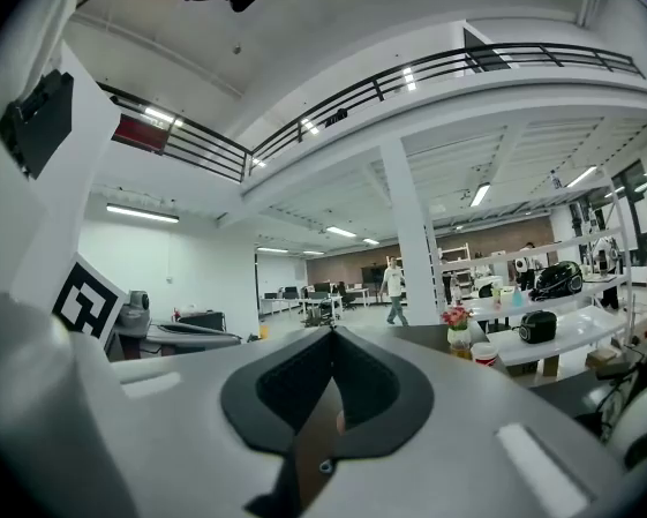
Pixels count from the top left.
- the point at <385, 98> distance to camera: 1.58 meters
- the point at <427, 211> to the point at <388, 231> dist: 4.50 meters
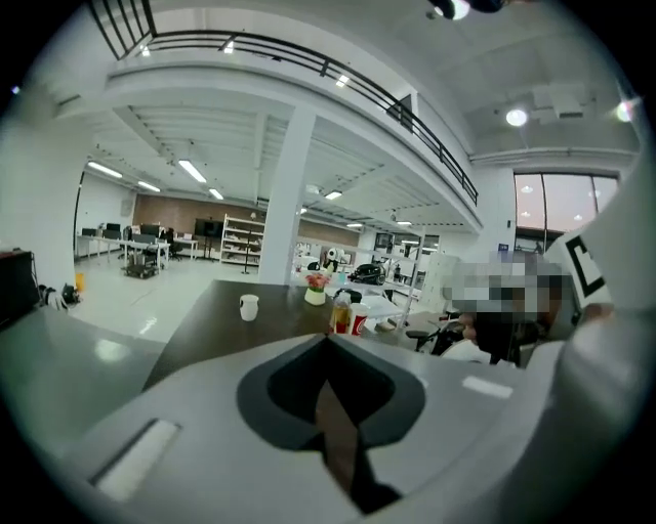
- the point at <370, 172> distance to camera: 2.42 meters
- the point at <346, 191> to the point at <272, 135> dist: 1.84 meters
